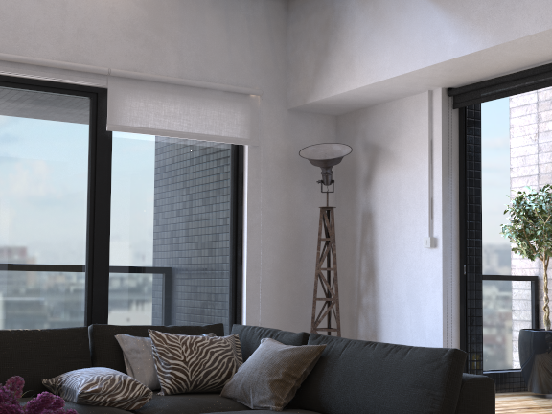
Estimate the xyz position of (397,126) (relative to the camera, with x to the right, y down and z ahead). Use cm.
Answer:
(73, -49, 525)

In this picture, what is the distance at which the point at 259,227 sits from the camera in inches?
212

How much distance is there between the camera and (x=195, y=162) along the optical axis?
5.26 metres

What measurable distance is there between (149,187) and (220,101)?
71cm

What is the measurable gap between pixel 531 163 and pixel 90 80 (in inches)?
200

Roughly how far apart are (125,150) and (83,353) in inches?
53.2

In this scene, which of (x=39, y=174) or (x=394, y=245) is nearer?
(x=39, y=174)

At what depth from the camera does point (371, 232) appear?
5.39 metres

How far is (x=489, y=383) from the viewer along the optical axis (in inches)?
130

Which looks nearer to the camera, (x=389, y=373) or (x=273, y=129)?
(x=389, y=373)

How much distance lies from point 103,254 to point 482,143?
4004 centimetres

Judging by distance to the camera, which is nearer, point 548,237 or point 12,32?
point 12,32

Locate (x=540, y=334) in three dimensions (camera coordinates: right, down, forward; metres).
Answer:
(2.27, 1.10, 7.51)

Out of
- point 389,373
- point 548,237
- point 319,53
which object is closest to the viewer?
point 389,373

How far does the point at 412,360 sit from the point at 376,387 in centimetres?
20

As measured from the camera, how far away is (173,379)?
13.2 ft

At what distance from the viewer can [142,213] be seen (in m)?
5.04

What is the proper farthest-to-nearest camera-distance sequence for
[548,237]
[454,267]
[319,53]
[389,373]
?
[548,237] → [319,53] → [454,267] → [389,373]

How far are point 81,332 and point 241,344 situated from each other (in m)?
0.83

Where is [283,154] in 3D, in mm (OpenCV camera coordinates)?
(44, -337, 5521)

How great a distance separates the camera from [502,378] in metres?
7.86

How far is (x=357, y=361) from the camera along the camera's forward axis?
3.62 meters

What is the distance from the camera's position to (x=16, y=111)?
467 centimetres
